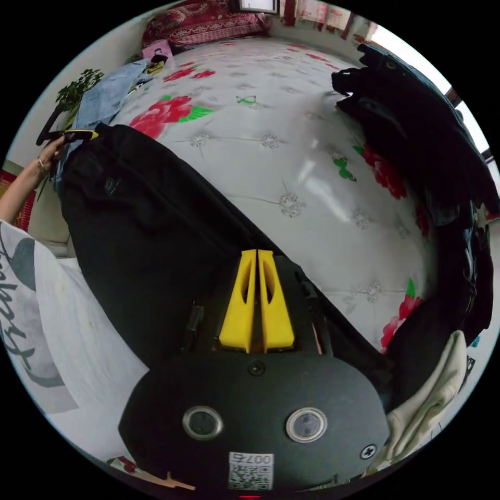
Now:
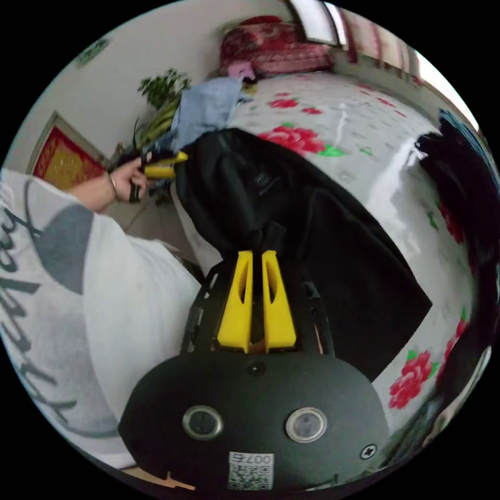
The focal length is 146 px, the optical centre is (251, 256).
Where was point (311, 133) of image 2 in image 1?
[185, 99]
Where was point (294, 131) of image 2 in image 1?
[167, 103]
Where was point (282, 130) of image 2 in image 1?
[156, 106]
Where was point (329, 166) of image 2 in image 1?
[187, 132]
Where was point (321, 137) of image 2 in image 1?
[193, 99]
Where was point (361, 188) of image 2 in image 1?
[218, 147]
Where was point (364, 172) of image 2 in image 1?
[231, 125]
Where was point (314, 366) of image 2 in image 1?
on the gripper
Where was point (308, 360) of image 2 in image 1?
on the gripper
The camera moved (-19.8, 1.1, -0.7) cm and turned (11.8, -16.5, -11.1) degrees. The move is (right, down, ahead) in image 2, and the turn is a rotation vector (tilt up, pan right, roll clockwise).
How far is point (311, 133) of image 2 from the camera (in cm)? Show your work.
Same point in image 1: (185, 99)
Lens distortion: too large to triangulate
Depth by eye ≈ 33.0 cm
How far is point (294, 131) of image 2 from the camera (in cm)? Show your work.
Same point in image 1: (167, 103)
Lens distortion: too large to triangulate
Depth by eye ≈ 34.7 cm
